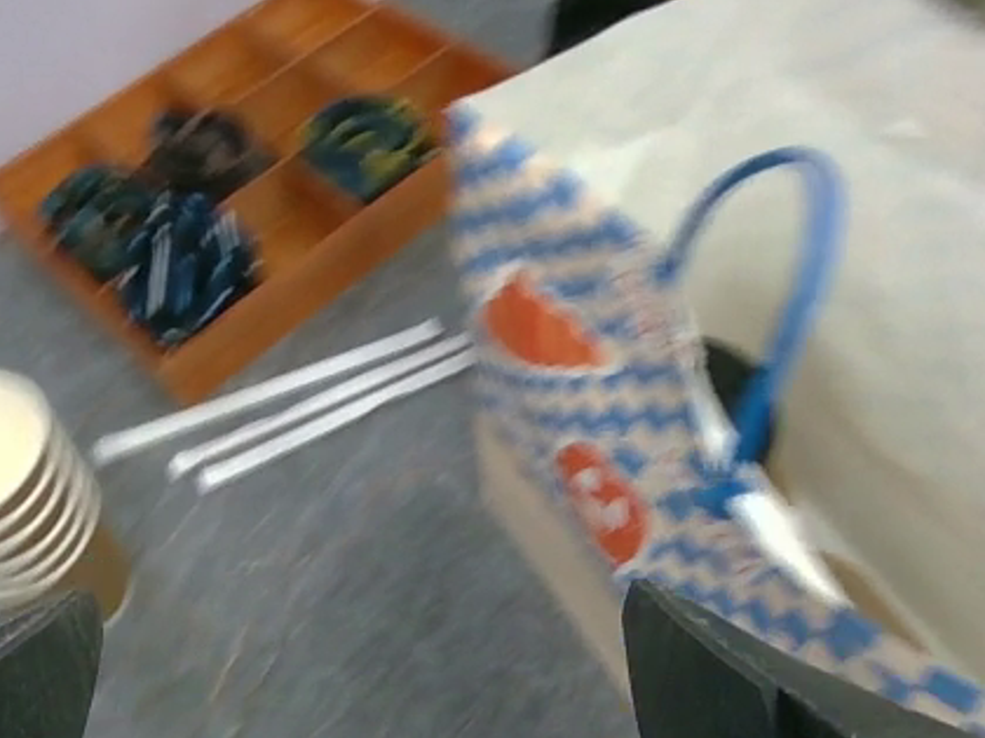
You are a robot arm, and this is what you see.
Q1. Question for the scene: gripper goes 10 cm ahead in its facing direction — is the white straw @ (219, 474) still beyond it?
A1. yes

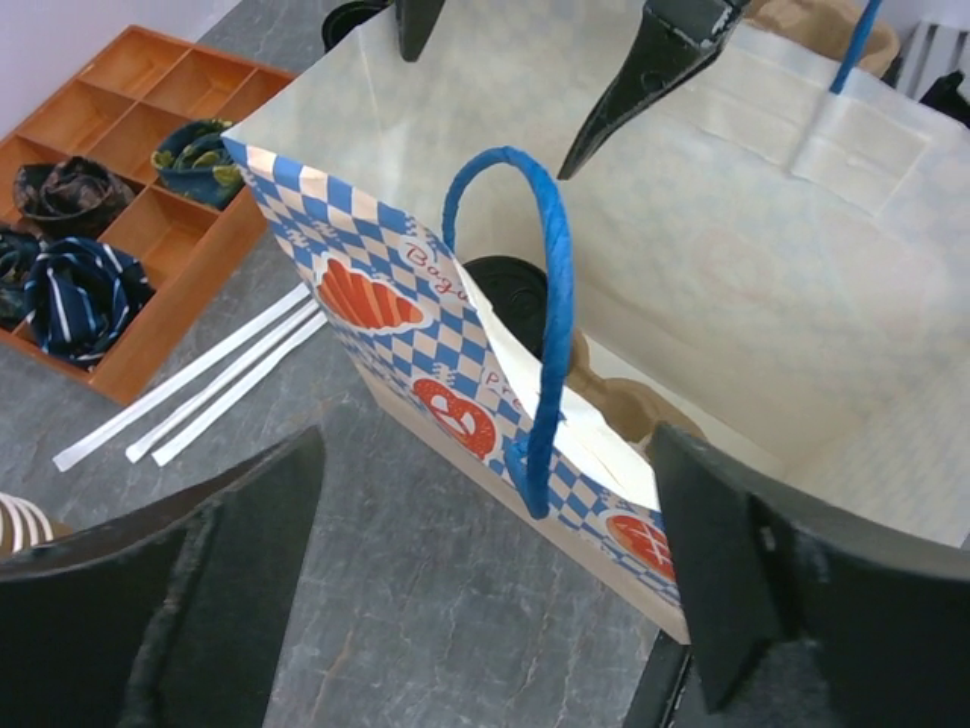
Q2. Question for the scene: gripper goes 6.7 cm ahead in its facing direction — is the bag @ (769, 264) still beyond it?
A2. yes

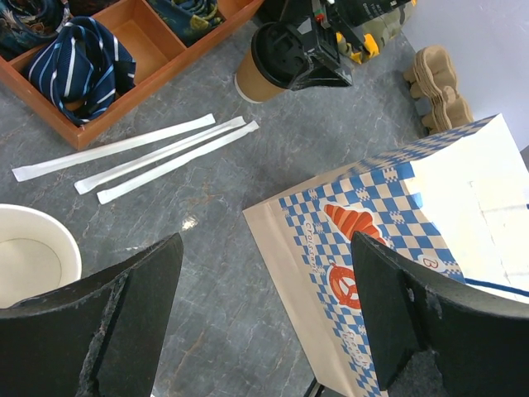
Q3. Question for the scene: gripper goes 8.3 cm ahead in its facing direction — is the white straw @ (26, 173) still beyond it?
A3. yes

